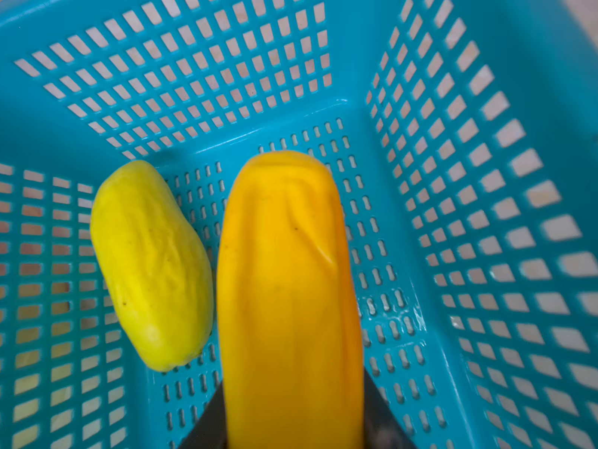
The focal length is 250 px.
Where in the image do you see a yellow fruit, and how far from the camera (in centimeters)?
(151, 263), 13.5 centimetres
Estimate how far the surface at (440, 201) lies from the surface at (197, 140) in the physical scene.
approx. 17.0 centimetres
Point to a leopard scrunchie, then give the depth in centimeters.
I can't spot any leopard scrunchie.
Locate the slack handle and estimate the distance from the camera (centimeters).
I don't see a slack handle.
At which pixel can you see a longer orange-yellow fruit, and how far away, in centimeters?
(281, 271), 6.0 centimetres
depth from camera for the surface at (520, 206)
approx. 9.1 centimetres
